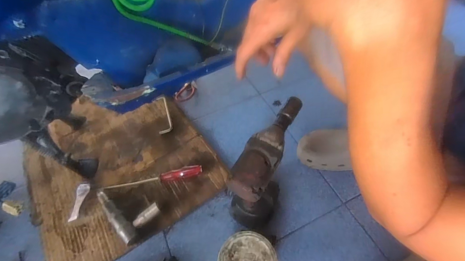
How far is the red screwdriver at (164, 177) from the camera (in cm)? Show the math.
Opposite edges: (103, 189), (200, 165)
Physical size across the line of sight ≈ 24.4 cm
Size in pixels = √((200 - 103)² + (189 - 165)²) = 100 px
Focal length ≈ 250 px
Depth = focal length · physical size / size in pixels = 250 · 24.4 / 100 = 61.0 cm
